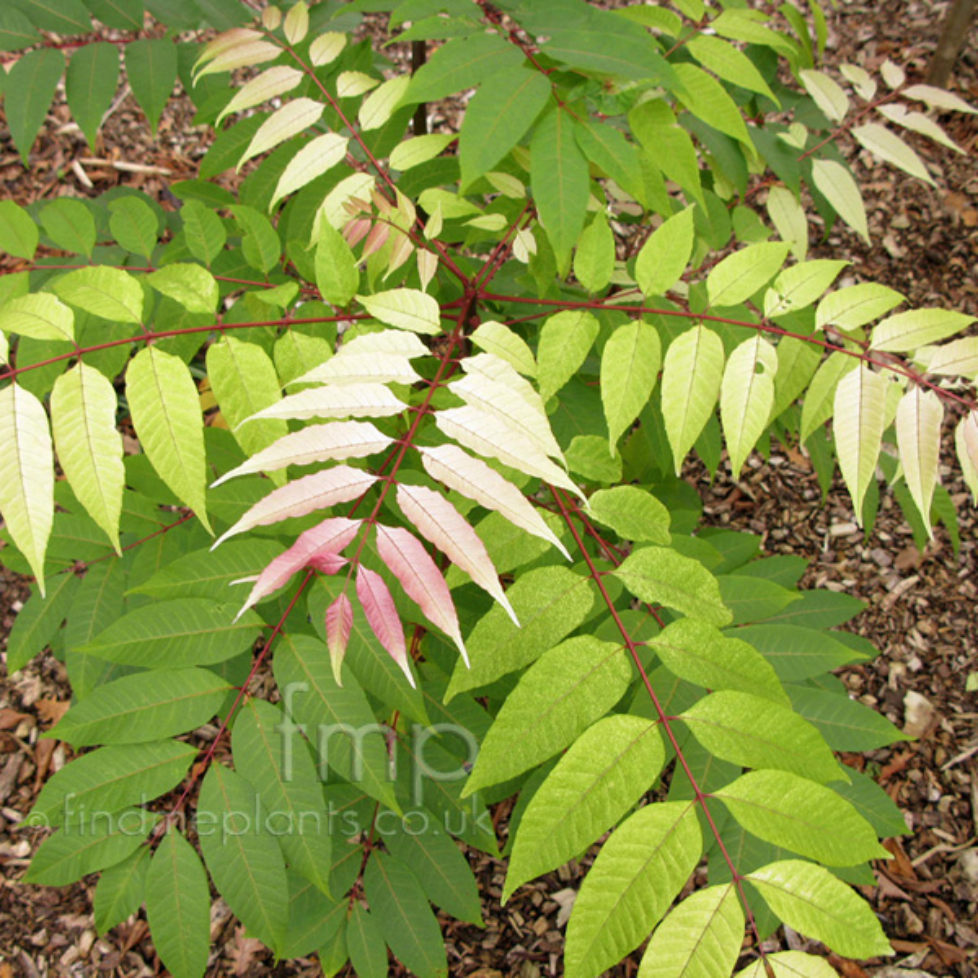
[INFO] the green leaflet at (243, 853) span across: 1.5 in.
[INFO] physical length of the green leaflet at (243, 853): 3.9 in.
[INFO] physical length of the pink leaflet at (303, 497): 3.2 in.
[INFO] the pink leaflet at (303, 497) depth from viewpoint: 20.5 in.
